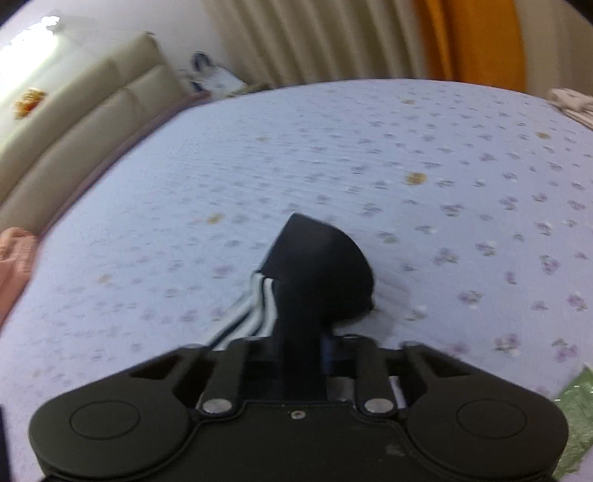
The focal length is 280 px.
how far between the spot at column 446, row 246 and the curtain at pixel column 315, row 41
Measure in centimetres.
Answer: The curtain at pixel column 315, row 41 lies at a distance from the spot at column 446, row 246 of about 121.3 centimetres.
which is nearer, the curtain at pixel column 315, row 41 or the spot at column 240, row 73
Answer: When the curtain at pixel column 315, row 41 and the spot at column 240, row 73 are compared by distance to the camera, the closer is the curtain at pixel column 315, row 41.
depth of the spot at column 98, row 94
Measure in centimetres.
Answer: The distance between the lens and the spot at column 98, row 94 is 92.1 centimetres.
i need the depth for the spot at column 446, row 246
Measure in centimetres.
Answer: The spot at column 446, row 246 sits 15.2 centimetres from the camera.
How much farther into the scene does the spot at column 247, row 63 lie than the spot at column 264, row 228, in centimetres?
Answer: How much farther the spot at column 247, row 63 is than the spot at column 264, row 228 from the camera: 108.1 centimetres.
